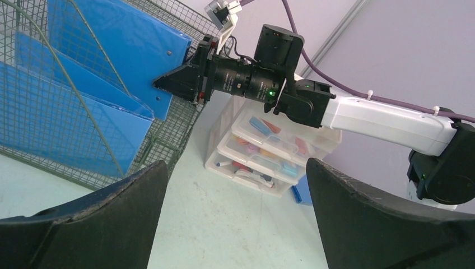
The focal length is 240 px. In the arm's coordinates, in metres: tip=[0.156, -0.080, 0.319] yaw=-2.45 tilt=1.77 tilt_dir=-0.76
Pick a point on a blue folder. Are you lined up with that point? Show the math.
Blue folder: pixel (145, 47)
Where the gripper would land if lowered straight down: below the picture
Gap right in the picture ≈ -0.118 m
Gap up in the picture ≈ 0.284 m
Picture right, in the arm's axes = (cos(yaw), sin(yaw)) = (cos(-2.45), sin(-2.45)) = (-0.770, -0.638)
Picture up, in the arm's axes = (-sin(yaw), cos(yaw)) = (0.638, -0.770)
Move = gap right × picture right + gap up × picture up = -0.118 × (-0.770, -0.638) + 0.284 × (0.638, -0.770) = (0.272, -0.143) m
Target = tip + move = (0.156, -0.080) + (0.272, -0.143) = (0.428, -0.223) m
Distance to move = √(0.272² + (-0.143)²) = 0.307 m
Lined up (within 0.02 m)? 0.307 ≥ 0.02, so no
